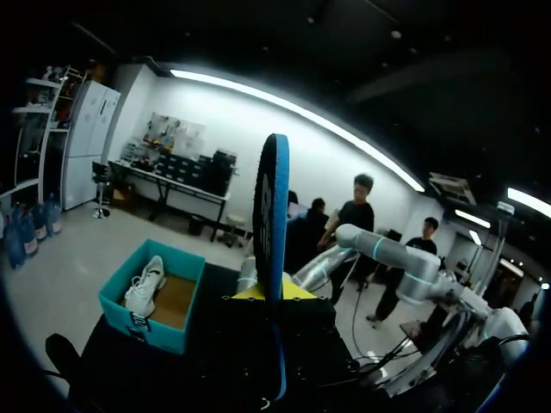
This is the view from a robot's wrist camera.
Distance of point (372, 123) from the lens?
about 2.886m
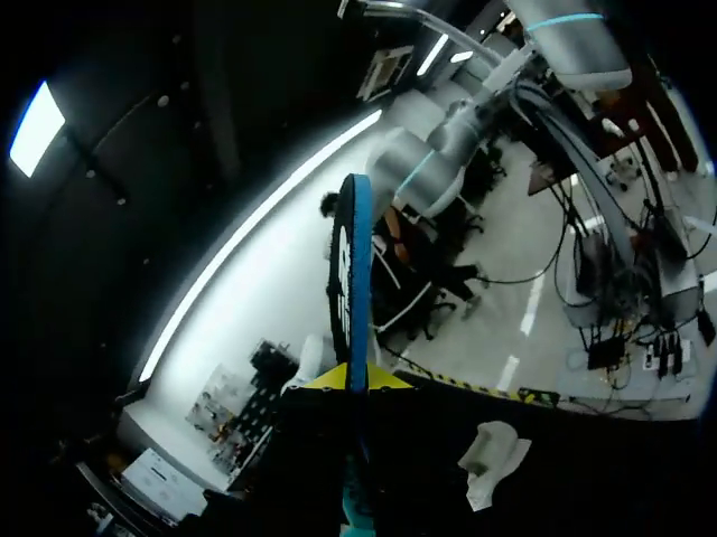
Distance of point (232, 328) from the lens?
about 2.787m
